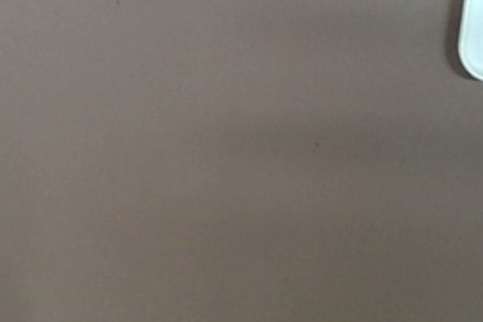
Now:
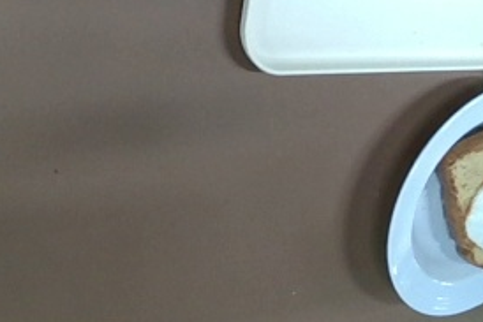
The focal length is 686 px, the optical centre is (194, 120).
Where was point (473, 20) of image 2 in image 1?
out of view
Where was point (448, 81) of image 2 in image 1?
out of view
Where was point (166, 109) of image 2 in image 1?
[400, 106]
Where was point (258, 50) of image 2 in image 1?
[473, 62]
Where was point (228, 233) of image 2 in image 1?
[452, 209]
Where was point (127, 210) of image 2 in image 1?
[369, 180]
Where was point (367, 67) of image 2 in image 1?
out of view
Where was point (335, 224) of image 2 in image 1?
out of view
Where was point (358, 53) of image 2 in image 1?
out of view
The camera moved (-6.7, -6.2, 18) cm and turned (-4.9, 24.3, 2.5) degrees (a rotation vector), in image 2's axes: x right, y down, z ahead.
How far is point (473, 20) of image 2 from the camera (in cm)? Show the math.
In image 1: out of view, so can't triangulate
Depth ≈ 54.3 cm
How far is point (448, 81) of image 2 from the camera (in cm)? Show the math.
In image 1: out of view, so can't triangulate
Depth ≈ 55.9 cm
